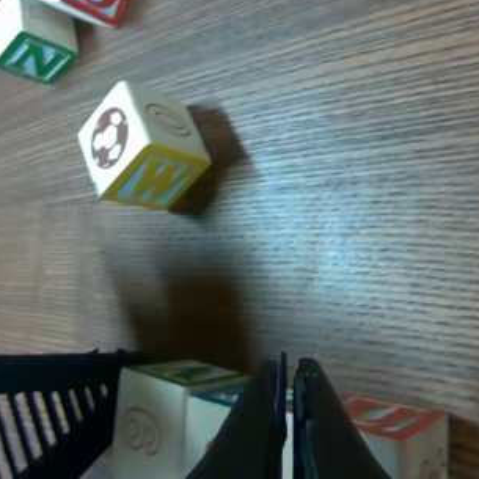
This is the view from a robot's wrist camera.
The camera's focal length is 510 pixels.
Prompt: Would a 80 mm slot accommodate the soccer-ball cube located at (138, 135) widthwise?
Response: yes

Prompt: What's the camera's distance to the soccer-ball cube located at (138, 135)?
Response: 16.2 cm

